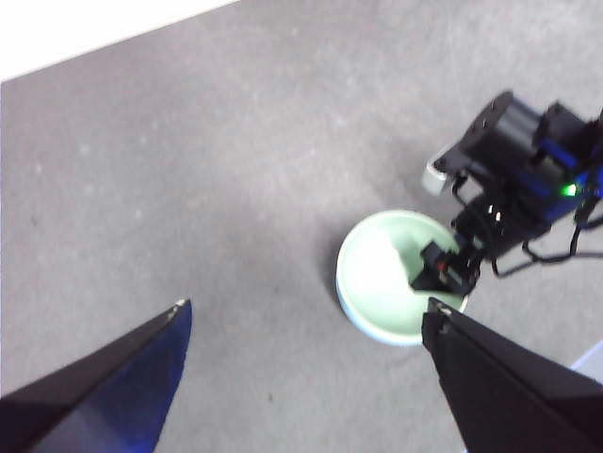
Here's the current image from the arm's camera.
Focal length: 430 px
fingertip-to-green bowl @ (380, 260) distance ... 40.7 cm
